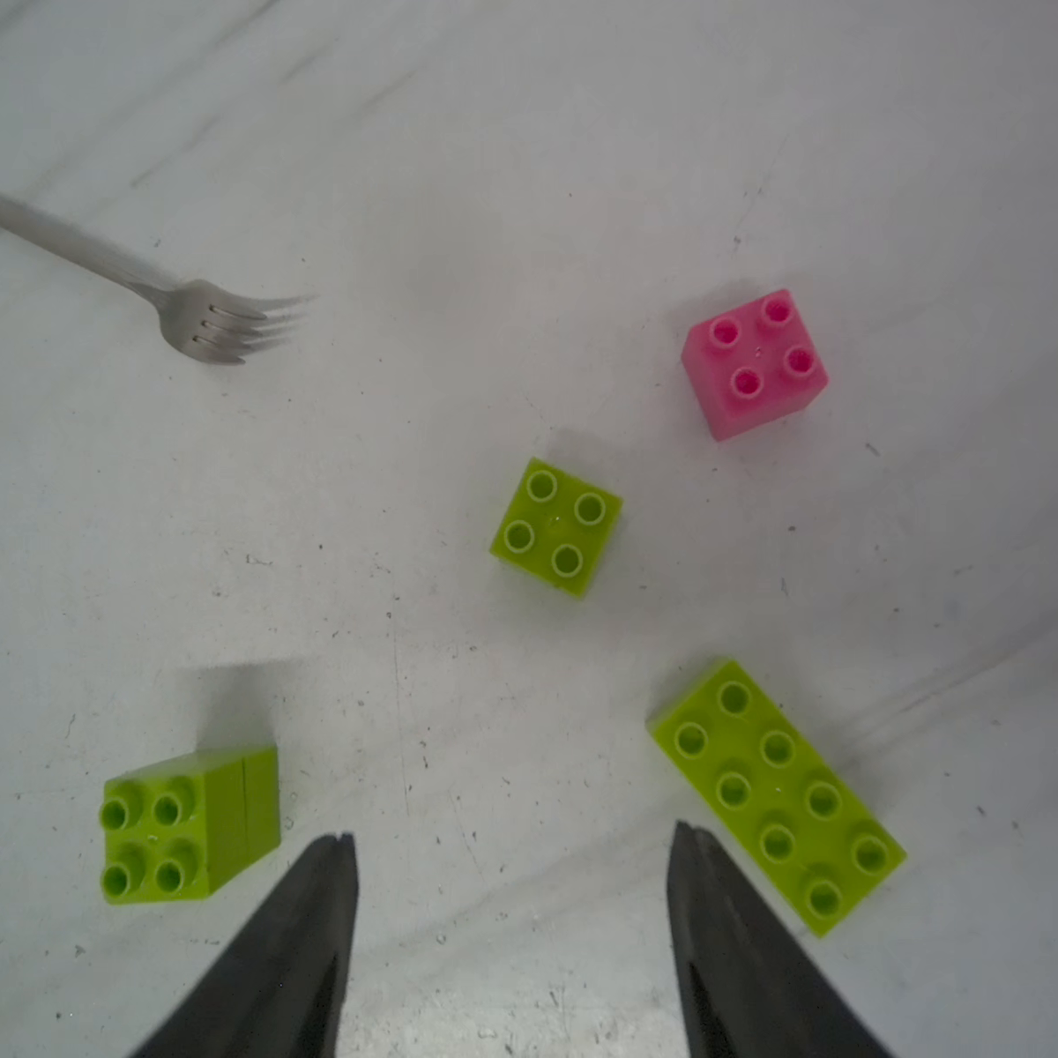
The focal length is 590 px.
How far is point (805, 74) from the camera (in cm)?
21.6
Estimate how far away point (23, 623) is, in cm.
22.7
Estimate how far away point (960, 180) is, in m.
0.201
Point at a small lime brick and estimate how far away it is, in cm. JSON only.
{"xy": [187, 817], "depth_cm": 16.3}
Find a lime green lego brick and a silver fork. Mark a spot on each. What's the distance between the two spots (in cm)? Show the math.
Lime green lego brick: at (809, 831), depth: about 16.1 cm
Silver fork: at (216, 324), depth: about 23.4 cm
Gap in the image plane: about 24.9 cm
Depth gap = 23.4 - 16.1 = 7.3 cm
Straight-line distance = sqrt(gap in the image plane^2 + depth gap^2) = sqrt(24.9^2 + 7.3^2) = 25.9 cm
